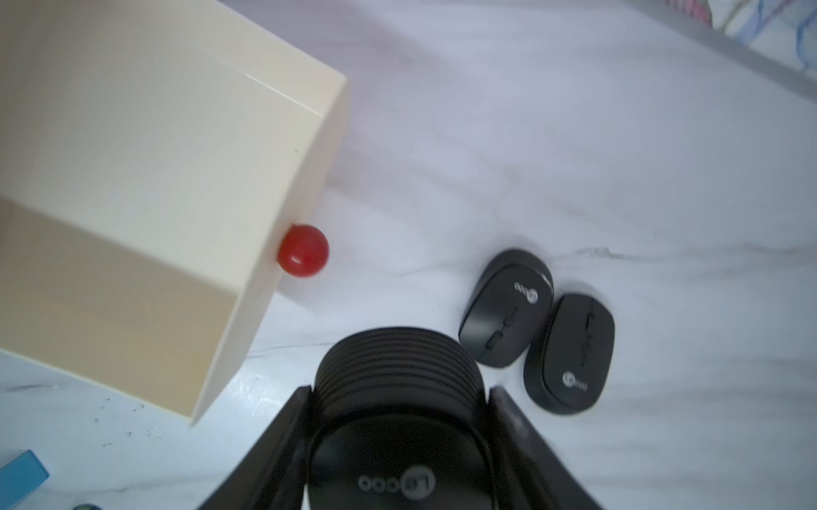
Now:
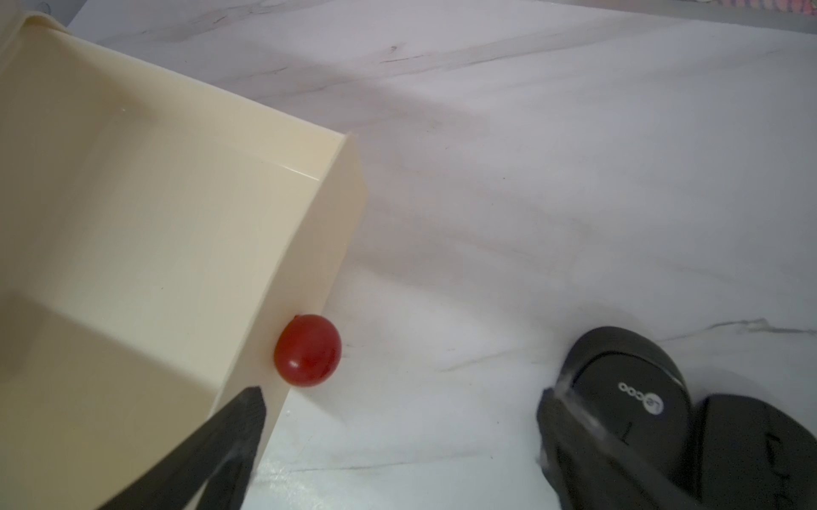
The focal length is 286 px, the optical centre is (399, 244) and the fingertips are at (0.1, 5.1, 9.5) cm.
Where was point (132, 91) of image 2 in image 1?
out of view
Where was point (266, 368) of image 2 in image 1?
[269, 262]
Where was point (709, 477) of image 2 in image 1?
[553, 337]
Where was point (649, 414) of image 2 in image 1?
[529, 303]
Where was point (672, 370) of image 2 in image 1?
[547, 277]
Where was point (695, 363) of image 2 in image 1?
[562, 274]
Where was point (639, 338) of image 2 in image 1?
[533, 256]
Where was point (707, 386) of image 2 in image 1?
[565, 288]
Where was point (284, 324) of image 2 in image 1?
[284, 229]
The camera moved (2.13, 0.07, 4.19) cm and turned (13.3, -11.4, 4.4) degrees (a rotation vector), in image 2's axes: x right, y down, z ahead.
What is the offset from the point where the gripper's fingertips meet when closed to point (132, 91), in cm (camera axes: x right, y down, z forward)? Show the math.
In image 1: out of view, so can't triangulate
Depth by eye ≈ 20.4 cm
Right of the camera ≈ -19.1 cm
Down from the camera ≈ -10.2 cm
Offset = (right, down, depth) - fingertips = (-19.1, -10.2, 20.4) - (0.1, 5.1, 9.5) = (-19.2, -15.3, 10.9) cm
Would closing now pinch that exact spot? no
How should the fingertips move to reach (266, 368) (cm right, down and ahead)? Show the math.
In image 1: (269, 262)
Lens distortion: small
With the camera's turn undone = (269, 262) rotated by (-13.3, 11.4, -4.4) degrees = (333, 335)
Parallax in x = 333 - 266 = 67 px
Pixels from centre = 333 - 399 = -66 px
Depth = (focal length · move right - pixels from centre · move ahead) / parallax = (286 · 2.13 - (-66) · 4.19) / 67 = (609.18 - (-276.54)) / 67 = 885.72 / 67 = 13.2 cm
Right of the camera ≈ -6.1 cm
Down from the camera ≈ 5.3 cm
Offset = (right, down, depth) - fingertips = (-6.1, 5.3, 13.2) - (0.1, 5.1, 9.5) = (-6.2, 0.2, 3.7) cm
Would closing now pinch that exact spot? no
